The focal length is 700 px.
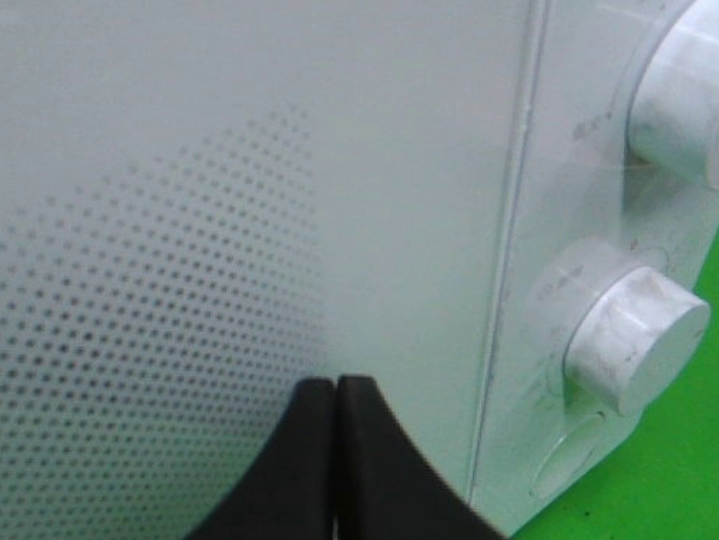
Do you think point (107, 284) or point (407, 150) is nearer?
point (107, 284)

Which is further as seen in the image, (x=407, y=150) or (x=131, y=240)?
(x=407, y=150)

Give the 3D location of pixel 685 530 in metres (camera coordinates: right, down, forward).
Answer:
(0.122, 0.097, 0.275)

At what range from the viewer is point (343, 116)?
0.347 feet

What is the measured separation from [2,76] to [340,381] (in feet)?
0.22

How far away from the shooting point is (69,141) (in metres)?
0.08

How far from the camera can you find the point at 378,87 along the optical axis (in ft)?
0.35

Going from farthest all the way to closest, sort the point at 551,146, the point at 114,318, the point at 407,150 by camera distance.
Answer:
1. the point at 551,146
2. the point at 407,150
3. the point at 114,318

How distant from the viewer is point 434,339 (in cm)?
15.2

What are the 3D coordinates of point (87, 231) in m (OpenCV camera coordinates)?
(-0.034, -0.005, 0.086)

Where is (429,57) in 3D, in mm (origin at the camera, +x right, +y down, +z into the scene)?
(11, -34, 112)

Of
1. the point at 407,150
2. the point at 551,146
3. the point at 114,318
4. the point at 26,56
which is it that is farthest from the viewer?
the point at 551,146

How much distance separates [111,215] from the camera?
8.8cm

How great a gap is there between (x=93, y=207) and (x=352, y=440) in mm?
45

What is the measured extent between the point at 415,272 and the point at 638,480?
200 millimetres

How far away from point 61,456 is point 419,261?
0.230 feet

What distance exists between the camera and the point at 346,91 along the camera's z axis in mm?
104

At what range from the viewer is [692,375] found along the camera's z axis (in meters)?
0.32

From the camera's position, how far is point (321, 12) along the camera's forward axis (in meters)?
0.10

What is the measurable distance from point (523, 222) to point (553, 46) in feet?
0.13

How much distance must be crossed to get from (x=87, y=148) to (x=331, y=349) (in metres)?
0.06

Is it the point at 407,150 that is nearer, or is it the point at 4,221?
the point at 4,221

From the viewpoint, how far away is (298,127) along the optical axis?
10.1cm
